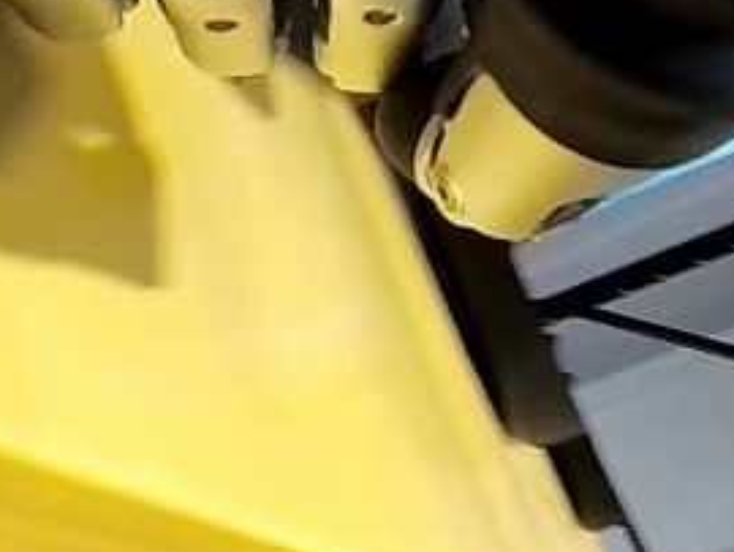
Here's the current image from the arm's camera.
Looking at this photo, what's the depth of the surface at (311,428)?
around 164 mm
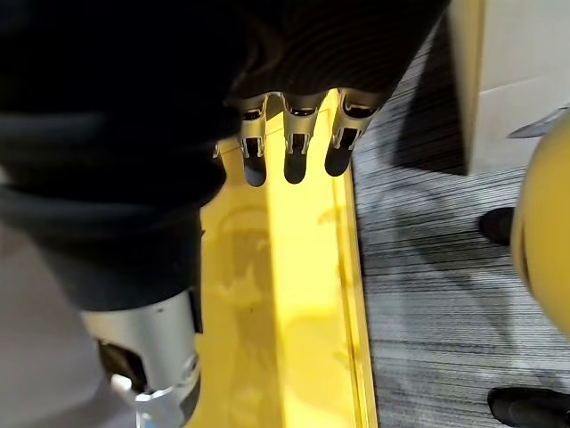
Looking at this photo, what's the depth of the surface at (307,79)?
around 66 mm
